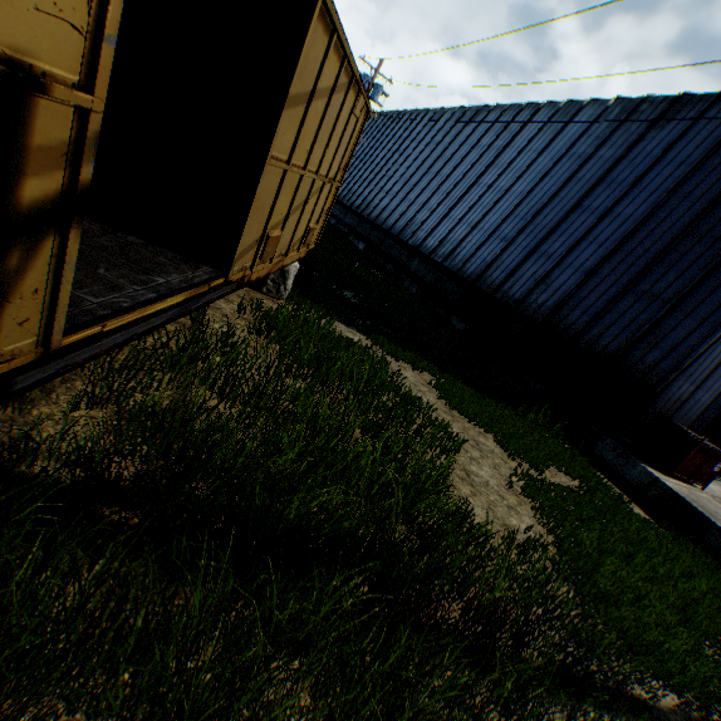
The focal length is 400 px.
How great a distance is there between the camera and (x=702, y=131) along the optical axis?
42.6ft

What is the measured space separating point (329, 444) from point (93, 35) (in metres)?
3.32

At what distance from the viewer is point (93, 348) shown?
110 inches

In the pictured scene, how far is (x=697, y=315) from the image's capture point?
10.5 meters

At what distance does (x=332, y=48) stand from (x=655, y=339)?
10913 mm

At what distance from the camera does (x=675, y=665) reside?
421 centimetres

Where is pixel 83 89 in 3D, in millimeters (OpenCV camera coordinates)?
(-1343, -1316, 1932)

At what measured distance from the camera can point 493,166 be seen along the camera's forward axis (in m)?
20.8

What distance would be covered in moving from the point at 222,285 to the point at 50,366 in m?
2.52

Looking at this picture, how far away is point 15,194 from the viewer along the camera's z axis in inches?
73.4

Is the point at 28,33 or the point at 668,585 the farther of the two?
the point at 668,585

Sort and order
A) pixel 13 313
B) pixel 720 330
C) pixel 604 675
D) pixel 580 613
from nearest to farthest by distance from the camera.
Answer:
pixel 13 313, pixel 604 675, pixel 580 613, pixel 720 330

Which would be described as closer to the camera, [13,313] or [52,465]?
[13,313]

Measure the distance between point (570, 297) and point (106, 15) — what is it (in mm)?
14331

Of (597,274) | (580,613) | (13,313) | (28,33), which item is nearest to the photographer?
(28,33)

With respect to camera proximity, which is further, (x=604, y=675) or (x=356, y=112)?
(x=356, y=112)

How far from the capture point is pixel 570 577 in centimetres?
468

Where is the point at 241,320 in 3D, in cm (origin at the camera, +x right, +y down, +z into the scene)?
(-194, -66, 658)

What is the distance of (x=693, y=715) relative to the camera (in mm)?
3918

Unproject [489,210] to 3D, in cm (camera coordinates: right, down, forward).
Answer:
(616, -724, 1906)

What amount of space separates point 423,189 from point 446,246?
274 inches

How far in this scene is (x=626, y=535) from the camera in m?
6.78

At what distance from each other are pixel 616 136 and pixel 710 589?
16196 mm
